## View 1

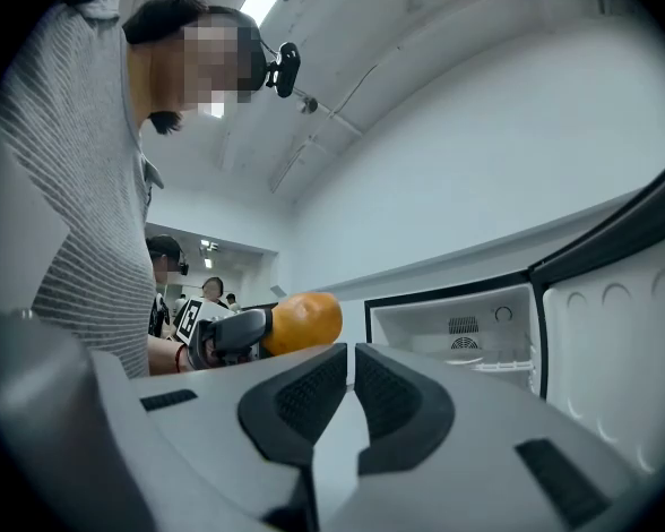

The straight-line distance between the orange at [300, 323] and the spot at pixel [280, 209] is 295.6 centimeters.
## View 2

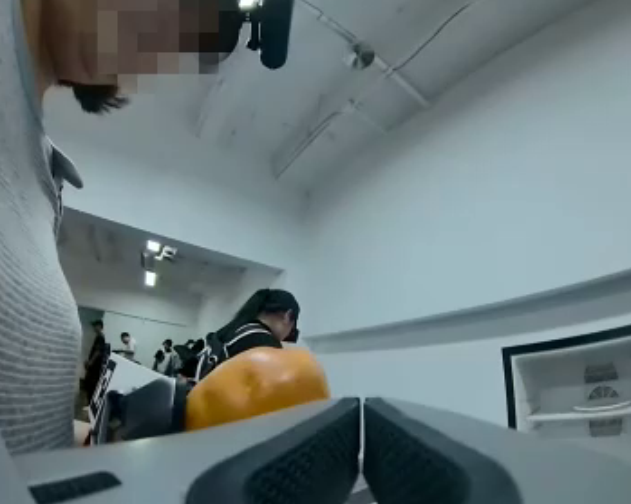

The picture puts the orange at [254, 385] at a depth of 13.2 centimeters.
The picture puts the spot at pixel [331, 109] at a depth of 218.9 centimeters.
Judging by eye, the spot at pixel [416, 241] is 166.4 centimeters from the camera.
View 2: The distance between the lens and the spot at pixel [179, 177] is 250.0 centimeters.
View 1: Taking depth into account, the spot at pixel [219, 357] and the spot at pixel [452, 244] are 105.6 centimeters apart.
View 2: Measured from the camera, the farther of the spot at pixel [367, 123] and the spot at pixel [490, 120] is the spot at pixel [367, 123].
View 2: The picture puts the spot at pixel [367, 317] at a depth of 186.9 centimeters.
